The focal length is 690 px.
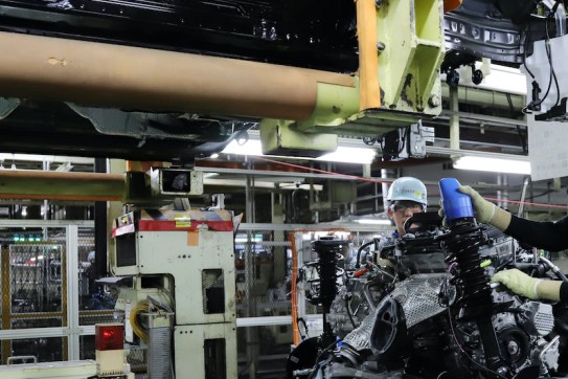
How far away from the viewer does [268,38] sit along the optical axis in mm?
3035

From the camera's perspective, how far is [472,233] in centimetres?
326

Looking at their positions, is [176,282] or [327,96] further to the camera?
[176,282]

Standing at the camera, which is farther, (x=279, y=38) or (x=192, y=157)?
(x=192, y=157)

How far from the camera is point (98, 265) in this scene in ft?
21.4

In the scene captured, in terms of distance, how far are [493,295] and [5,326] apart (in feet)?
22.1

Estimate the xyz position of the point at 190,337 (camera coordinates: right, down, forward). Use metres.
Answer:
(-0.72, 1.16, 5.46)

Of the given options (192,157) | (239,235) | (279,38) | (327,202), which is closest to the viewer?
(279,38)

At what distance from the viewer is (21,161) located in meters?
9.55

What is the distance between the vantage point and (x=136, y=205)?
5235 mm

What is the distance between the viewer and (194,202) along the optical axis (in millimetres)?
11854

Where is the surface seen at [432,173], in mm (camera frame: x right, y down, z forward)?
(2548, -281, 11728)

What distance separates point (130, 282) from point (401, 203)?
2251 millimetres

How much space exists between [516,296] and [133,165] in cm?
286

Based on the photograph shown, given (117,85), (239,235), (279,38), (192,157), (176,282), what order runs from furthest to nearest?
(239,235) > (176,282) > (192,157) > (279,38) > (117,85)

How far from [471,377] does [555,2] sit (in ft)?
6.81

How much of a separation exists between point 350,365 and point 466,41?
6.27 feet

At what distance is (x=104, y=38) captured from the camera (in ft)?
9.47

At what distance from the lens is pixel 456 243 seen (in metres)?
3.29

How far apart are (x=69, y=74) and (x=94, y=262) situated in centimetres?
475

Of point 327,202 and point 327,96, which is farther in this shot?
point 327,202

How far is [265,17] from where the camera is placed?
3036mm

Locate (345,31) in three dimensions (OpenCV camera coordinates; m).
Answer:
(0.28, -0.70, 3.17)
